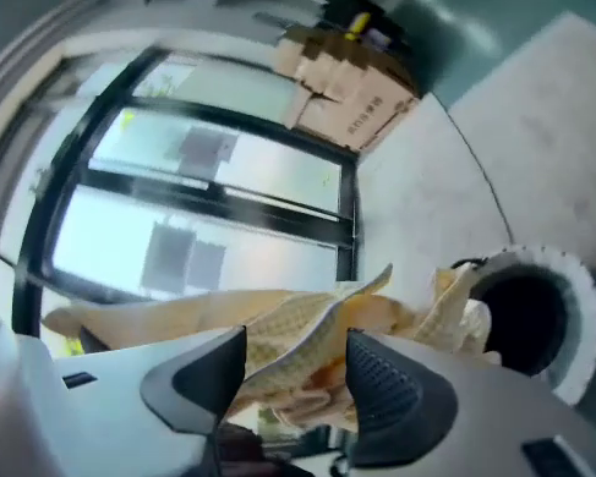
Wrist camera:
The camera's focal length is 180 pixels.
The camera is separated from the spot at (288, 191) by 56.5 inches.
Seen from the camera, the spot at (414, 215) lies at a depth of 37.3 inches.
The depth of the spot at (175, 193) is 43.8 inches.
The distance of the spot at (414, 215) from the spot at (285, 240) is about 33.7 inches.
